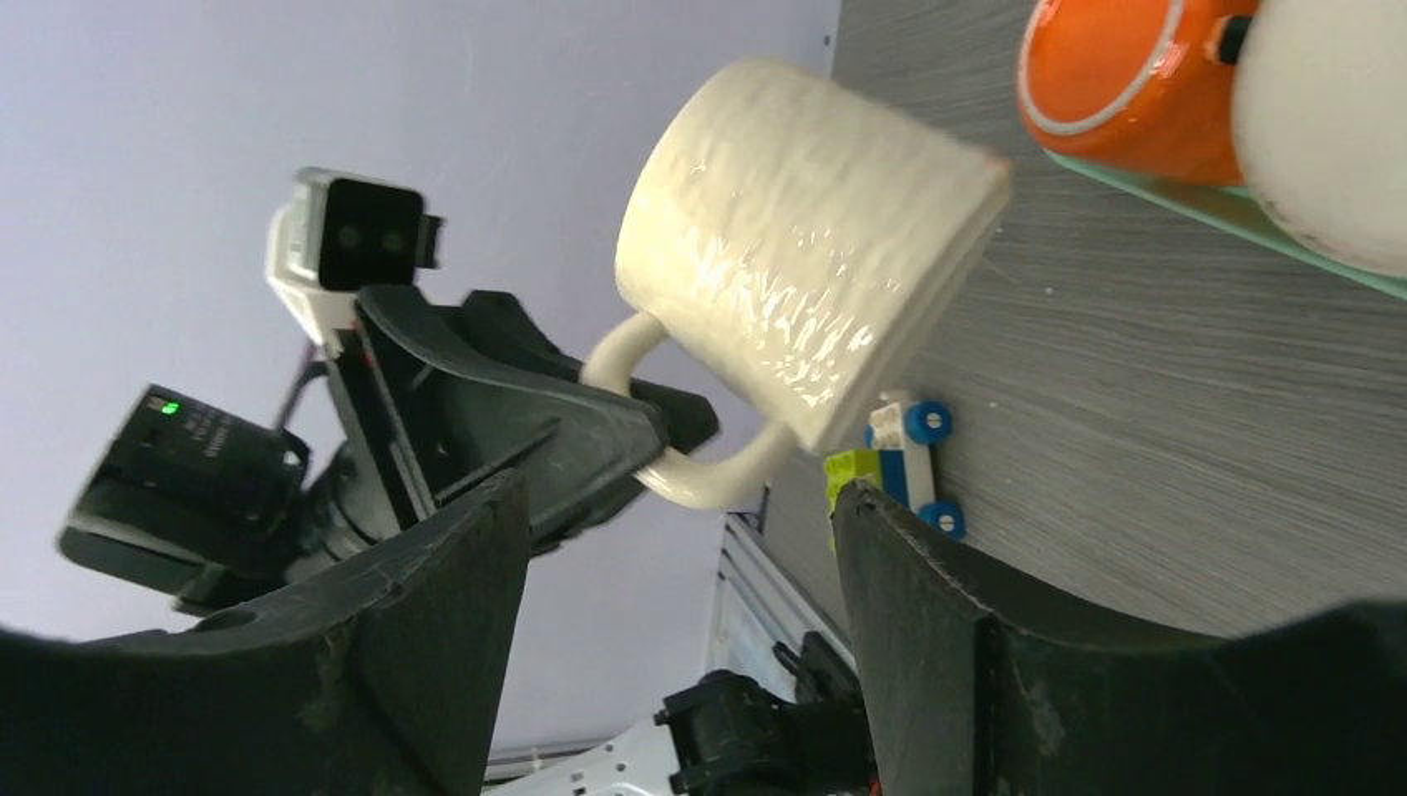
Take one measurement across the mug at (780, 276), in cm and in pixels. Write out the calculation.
True size ≈ 11.5 cm
Edge pixels: (669, 499), (869, 100)
Apparent size = √((869 − 669)² + (499 − 100)²) = 446 px
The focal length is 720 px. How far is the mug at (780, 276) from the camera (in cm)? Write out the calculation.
Distance = focal length × true size / apparent size = 720 × 11.5 / 446 = 18.6 cm
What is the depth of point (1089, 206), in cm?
35.7
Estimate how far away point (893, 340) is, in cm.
16.7
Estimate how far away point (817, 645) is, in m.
0.586
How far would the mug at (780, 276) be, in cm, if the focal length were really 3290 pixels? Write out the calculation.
Distance = focal length × true size / apparent size = 3290 × 11.5 / 446 = 84.8 cm
